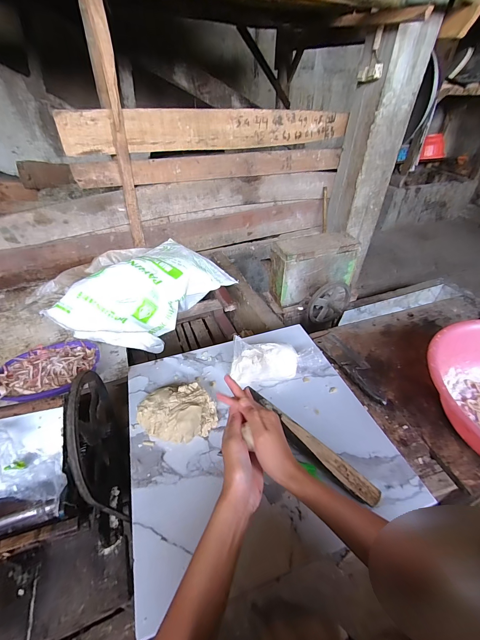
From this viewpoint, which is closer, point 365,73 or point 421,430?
point 421,430

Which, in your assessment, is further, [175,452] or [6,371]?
[6,371]

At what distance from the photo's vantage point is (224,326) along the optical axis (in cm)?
134.8

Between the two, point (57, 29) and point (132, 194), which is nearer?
point (132, 194)

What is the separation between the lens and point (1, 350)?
105.2 centimetres

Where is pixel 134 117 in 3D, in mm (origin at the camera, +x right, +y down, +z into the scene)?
(-462, -885, 1224)

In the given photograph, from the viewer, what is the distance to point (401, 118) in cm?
151.4

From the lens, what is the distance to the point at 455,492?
0.52 metres

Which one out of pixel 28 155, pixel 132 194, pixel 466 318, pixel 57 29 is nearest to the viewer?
pixel 466 318

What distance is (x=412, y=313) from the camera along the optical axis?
88.1 cm

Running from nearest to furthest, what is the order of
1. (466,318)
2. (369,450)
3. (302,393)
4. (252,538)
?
1. (252,538)
2. (369,450)
3. (302,393)
4. (466,318)

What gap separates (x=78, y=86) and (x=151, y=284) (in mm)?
1782

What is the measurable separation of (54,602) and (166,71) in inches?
106.14

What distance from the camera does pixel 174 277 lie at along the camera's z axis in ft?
3.69

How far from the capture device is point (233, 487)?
31.6cm

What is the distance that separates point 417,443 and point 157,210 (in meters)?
1.49

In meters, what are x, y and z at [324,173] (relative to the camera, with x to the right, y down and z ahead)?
(0.547, -0.955, 1.821)

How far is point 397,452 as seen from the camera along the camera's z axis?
53.8cm

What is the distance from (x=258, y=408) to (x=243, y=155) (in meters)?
1.52

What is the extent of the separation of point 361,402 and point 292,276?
0.60m

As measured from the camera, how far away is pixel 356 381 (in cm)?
66.8

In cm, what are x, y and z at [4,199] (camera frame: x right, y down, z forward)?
(-173.4, -88.6, 206.2)

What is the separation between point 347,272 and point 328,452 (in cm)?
87.3
